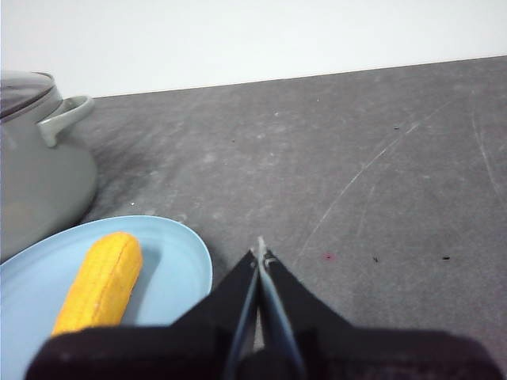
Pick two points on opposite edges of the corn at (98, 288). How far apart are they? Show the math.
Physical size ≈ 4.0 cm
Edges: (75, 279), (127, 299)
Apparent size = √((127 − 75)² + (299 − 279)²) = 56 px
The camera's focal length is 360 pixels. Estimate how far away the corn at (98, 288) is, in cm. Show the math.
Depth = focal length × physical size / apparent size = 360 × 4.0 / 56 = 25.7 cm
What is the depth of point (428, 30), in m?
0.656
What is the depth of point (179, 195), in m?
0.414
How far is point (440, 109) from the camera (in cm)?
50.2
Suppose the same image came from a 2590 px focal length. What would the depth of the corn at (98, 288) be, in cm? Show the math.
Depth = focal length × physical size / apparent size = 2590 × 4.0 / 56 = 185.0 cm
